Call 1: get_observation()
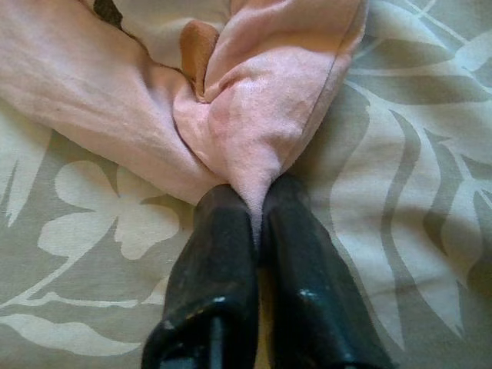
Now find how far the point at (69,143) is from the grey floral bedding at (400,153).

11.5cm

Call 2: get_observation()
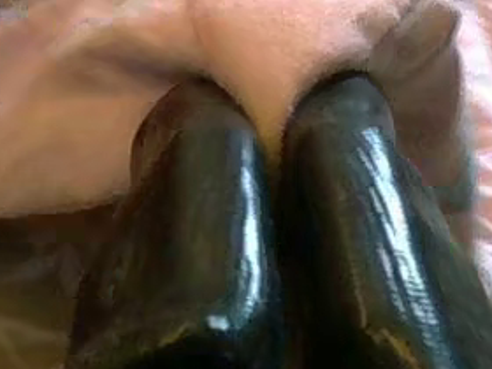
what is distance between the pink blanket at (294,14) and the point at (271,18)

0.3cm

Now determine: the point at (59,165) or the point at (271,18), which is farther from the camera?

the point at (59,165)

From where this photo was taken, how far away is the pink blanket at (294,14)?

8.6cm

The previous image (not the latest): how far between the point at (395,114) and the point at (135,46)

8.7cm

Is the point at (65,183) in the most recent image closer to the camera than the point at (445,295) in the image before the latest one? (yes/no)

no

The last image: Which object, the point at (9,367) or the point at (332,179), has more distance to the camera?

the point at (9,367)

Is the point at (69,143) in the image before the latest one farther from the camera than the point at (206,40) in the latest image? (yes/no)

yes

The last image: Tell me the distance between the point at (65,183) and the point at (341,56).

5.6cm

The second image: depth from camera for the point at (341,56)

8.2cm

